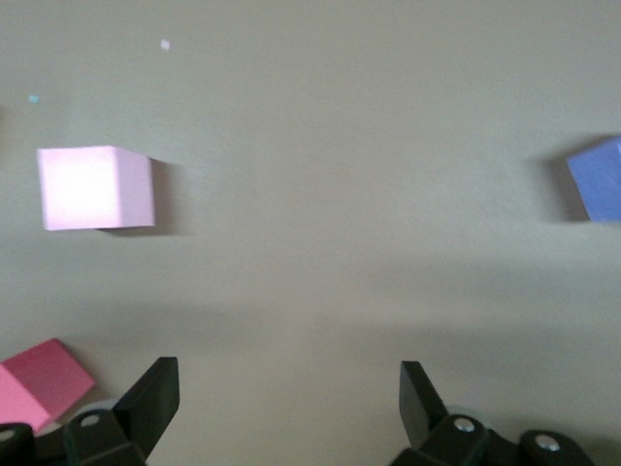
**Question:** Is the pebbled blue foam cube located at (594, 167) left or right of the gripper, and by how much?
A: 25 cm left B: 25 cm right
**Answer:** B

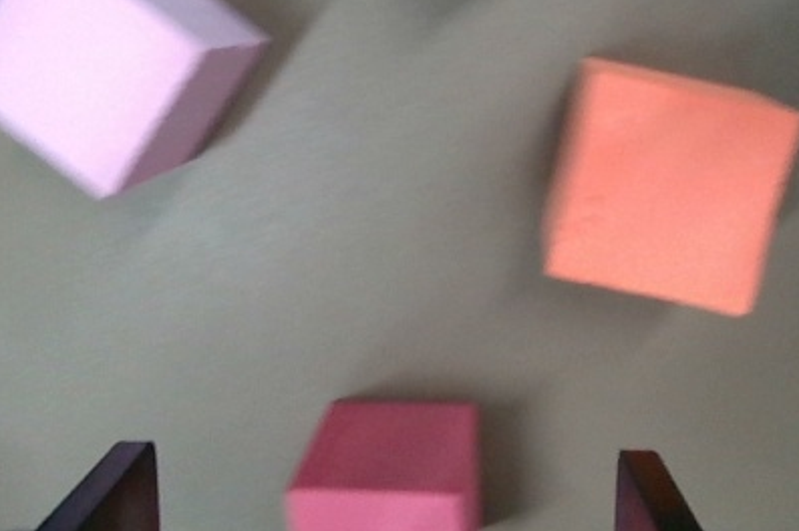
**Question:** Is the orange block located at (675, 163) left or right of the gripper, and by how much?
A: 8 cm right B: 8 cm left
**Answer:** A

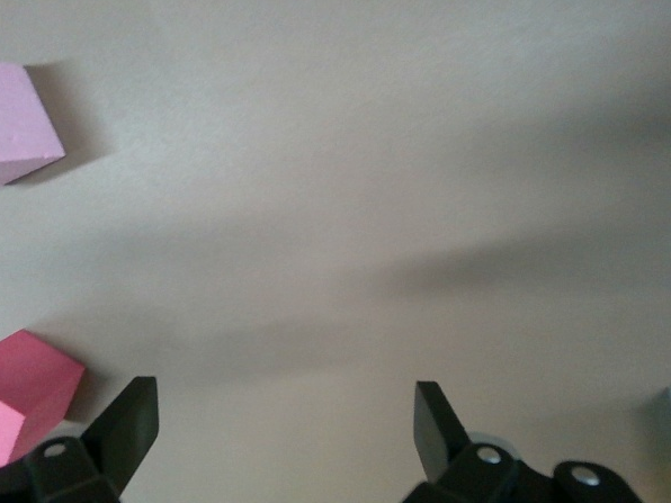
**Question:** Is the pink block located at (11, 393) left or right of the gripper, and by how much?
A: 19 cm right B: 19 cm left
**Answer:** B

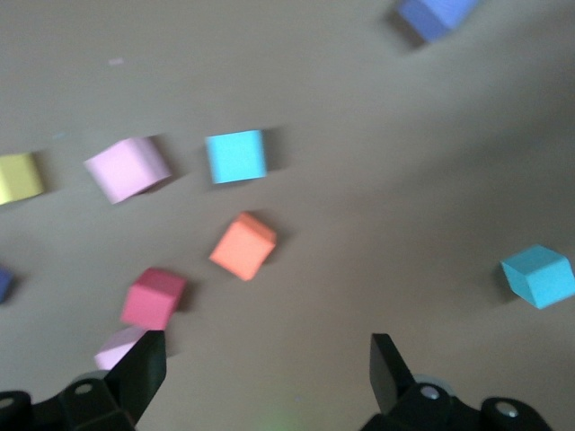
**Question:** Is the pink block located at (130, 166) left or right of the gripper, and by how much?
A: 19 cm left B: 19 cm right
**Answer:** A

